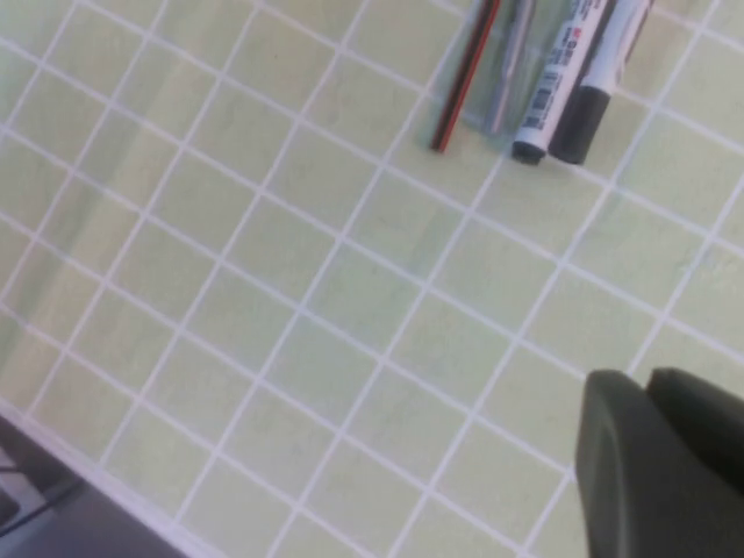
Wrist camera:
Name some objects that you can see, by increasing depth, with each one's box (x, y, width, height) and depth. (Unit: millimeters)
whiteboard marker: [550, 0, 102, 164]; 308 mm
whiteboard marker: [513, 0, 97, 164]; 310 mm
grey pen: [484, 0, 52, 135]; 328 mm
red pencil: [430, 0, 71, 152]; 330 mm

